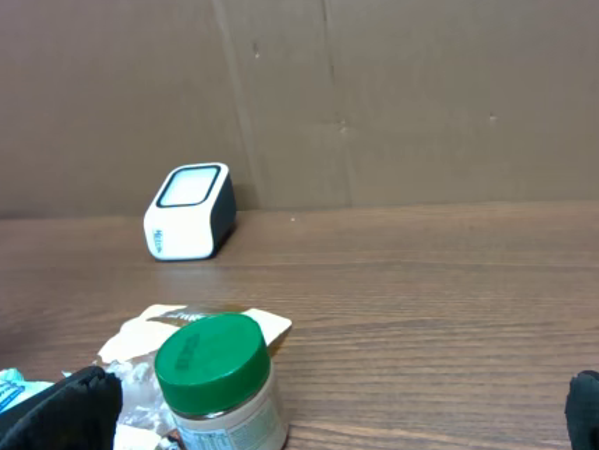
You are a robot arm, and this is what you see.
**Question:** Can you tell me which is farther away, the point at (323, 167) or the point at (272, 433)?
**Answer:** point at (323, 167)

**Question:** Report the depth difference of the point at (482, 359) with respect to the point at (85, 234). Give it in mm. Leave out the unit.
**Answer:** -404

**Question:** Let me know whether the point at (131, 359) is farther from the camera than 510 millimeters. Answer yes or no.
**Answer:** no

